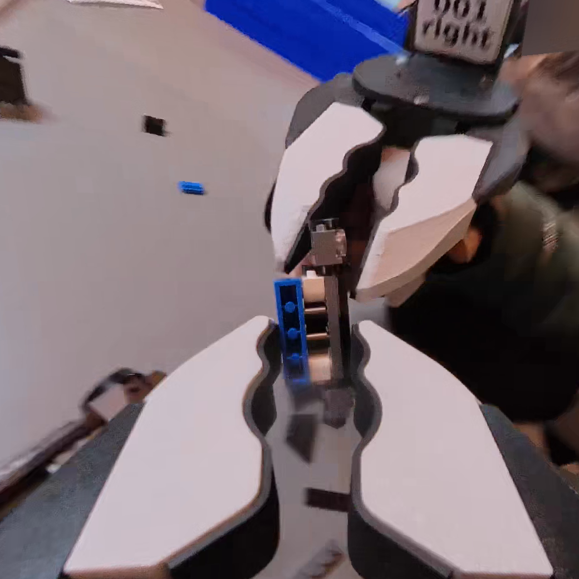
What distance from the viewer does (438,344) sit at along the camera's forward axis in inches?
12.40

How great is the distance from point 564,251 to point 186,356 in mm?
249

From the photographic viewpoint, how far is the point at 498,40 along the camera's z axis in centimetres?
21.0

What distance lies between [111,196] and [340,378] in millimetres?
231

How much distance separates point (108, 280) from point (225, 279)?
70 mm

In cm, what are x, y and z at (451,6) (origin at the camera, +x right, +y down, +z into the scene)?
(7.1, -11.8, 20.9)

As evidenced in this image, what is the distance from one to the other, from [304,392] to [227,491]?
19.5 centimetres

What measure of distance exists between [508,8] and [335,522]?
0.796ft

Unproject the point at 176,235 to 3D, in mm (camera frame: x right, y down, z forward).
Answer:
(-73, -32, 309)

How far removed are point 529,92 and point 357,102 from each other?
2.483ft

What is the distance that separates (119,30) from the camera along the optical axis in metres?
0.458

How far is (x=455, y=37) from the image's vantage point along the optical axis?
219 millimetres

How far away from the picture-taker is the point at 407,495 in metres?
0.068

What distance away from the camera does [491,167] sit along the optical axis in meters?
0.170

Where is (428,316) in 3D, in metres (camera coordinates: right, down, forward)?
(0.106, 0.023, 0.331)

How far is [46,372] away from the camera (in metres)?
0.211

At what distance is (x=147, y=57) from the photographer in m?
0.449

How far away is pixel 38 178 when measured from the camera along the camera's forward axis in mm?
293
